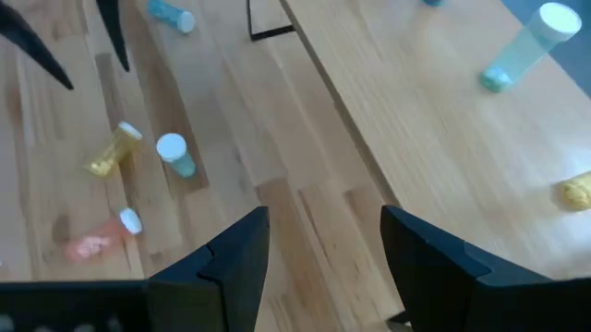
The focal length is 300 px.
| the spot at 520,132 camera distance (centimetres) | 22 |
| the spot at 167,112/the spot at 509,82 closer to camera | spot at 509,82 |
| range to the spot at 81,98 (centimetres) | 36 |
